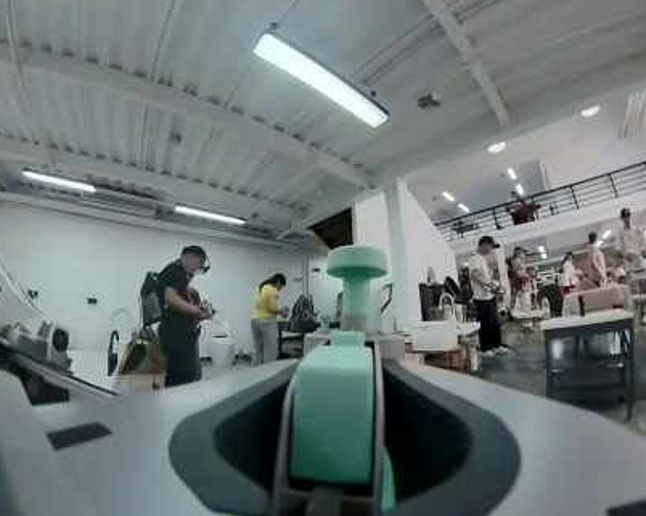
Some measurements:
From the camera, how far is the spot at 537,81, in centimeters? 145 centimeters
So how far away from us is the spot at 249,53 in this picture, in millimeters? 1524 millimeters
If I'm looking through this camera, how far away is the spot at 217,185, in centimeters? 370 centimeters
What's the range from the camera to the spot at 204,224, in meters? 4.84 meters
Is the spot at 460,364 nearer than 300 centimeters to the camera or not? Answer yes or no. Yes
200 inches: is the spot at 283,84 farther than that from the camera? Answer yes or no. No
